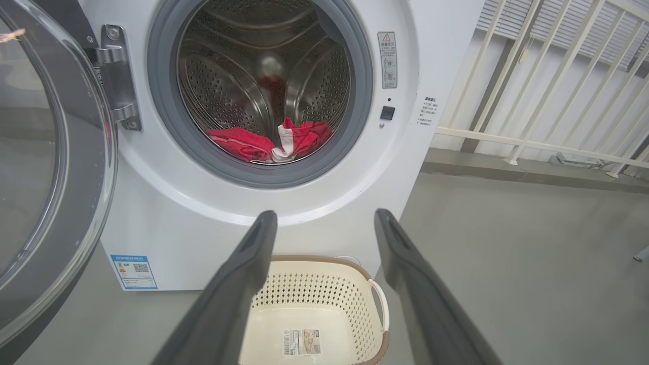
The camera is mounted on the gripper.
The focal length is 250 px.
Which of the spot at (220, 172) and the spot at (501, 68) is at the front, depth-wise?
spot at (220, 172)
Need the closer of the spot at (383, 74) and the spot at (291, 17) to the camera.
spot at (383, 74)
Which object, the spot at (104, 181) or the spot at (390, 101), has more distance to the camera?
spot at (390, 101)
Quick check: how far is the spot at (220, 172) from the spot at (383, 74) (centimetres)?
31.3
depth of the spot at (582, 332)
(Unit: centimetres)
64.9
